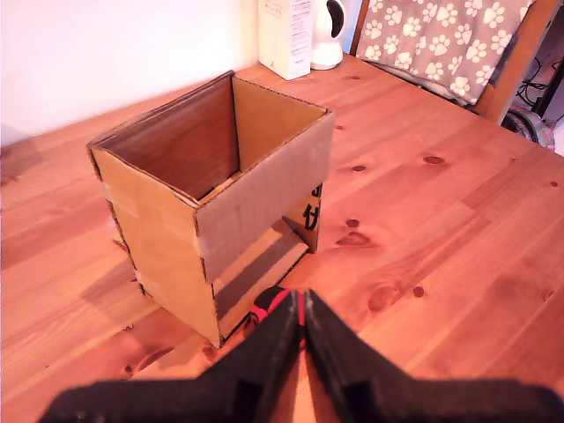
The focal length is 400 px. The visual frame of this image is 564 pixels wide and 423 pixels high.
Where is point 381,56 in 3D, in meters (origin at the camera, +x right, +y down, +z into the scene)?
(0.181, -0.298, 0.751)

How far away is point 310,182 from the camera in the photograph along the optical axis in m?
0.33

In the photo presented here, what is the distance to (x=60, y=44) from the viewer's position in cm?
52.4

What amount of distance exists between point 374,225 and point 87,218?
33.1cm

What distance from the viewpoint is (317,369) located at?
0.09 meters

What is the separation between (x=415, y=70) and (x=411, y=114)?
0.13 meters

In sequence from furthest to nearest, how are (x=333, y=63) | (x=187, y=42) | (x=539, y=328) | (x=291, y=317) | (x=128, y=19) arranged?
(x=333, y=63)
(x=187, y=42)
(x=128, y=19)
(x=539, y=328)
(x=291, y=317)

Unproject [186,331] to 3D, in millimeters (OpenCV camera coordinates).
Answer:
(-90, 107, 365)

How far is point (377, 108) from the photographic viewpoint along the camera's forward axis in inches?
25.28

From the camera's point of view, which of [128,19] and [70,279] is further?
[128,19]

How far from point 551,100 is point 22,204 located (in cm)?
118.9

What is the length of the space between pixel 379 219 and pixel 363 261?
6.8 cm

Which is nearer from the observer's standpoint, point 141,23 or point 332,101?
point 141,23

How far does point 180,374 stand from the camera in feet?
1.11

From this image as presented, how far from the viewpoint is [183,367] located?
13.45 inches

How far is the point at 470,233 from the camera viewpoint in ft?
1.50

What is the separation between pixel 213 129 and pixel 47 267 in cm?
22.7

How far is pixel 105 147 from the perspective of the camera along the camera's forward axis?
0.926 feet

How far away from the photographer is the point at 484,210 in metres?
0.48

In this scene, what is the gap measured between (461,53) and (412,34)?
93mm

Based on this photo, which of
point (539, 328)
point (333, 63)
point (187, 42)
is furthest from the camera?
point (333, 63)

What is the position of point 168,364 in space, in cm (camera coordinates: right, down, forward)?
(-10.0, 12.9, 34.3)

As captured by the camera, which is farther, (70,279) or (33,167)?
(33,167)
